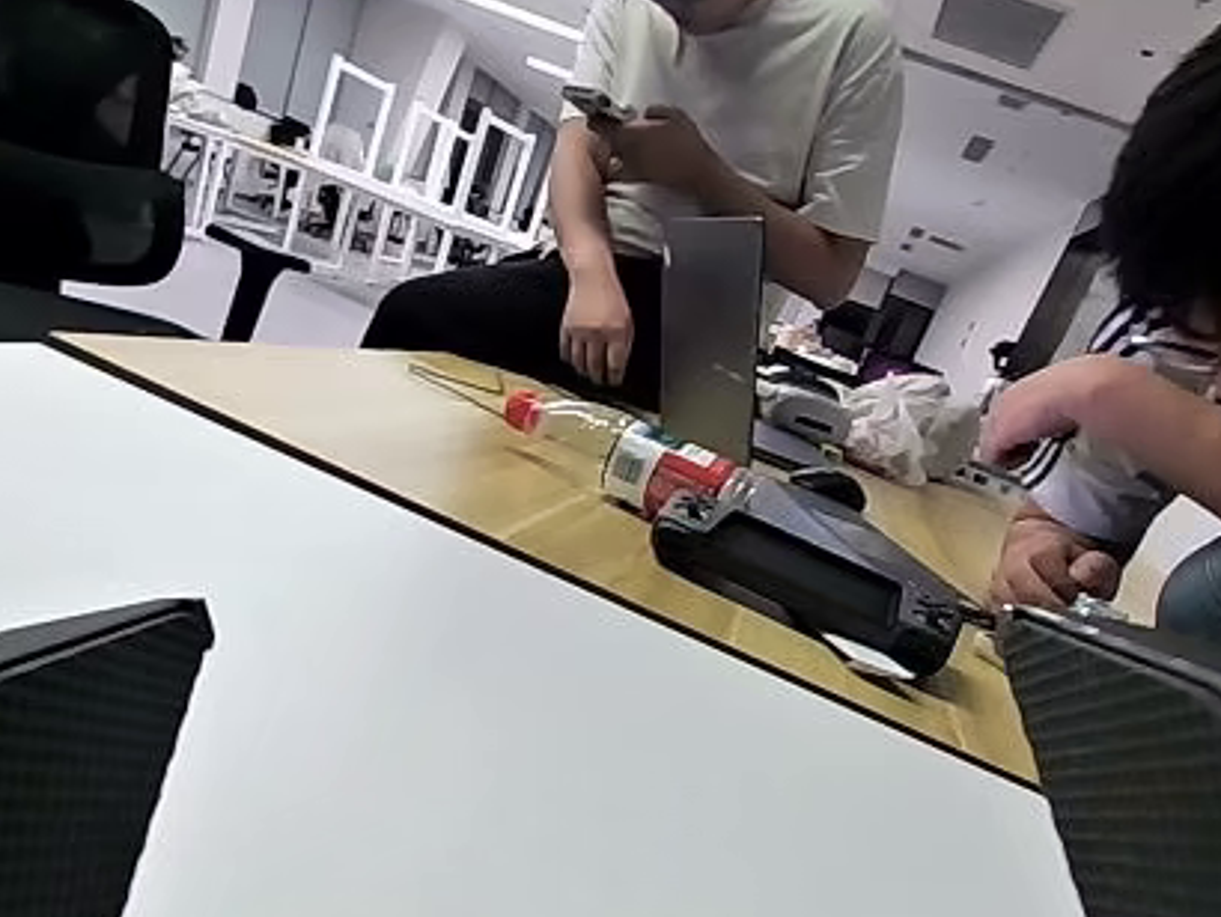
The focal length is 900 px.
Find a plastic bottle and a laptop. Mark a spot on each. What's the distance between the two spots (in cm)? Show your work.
Plastic bottle: pixel (644, 465), depth ~ 66.3 cm
Laptop: pixel (704, 370), depth ~ 84.7 cm
Offset in the image plane ~ 12.9 cm
Depth offset = 84.7 - 66.3 = 18.4 cm
Straight-line distance = sqrt(offset in the image plane**2 + depth offset**2) = sqrt(12.9**2 + 18.4**2) = 22.5 cm
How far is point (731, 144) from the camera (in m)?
1.246
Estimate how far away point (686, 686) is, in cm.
42.0
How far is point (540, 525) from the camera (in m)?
0.564
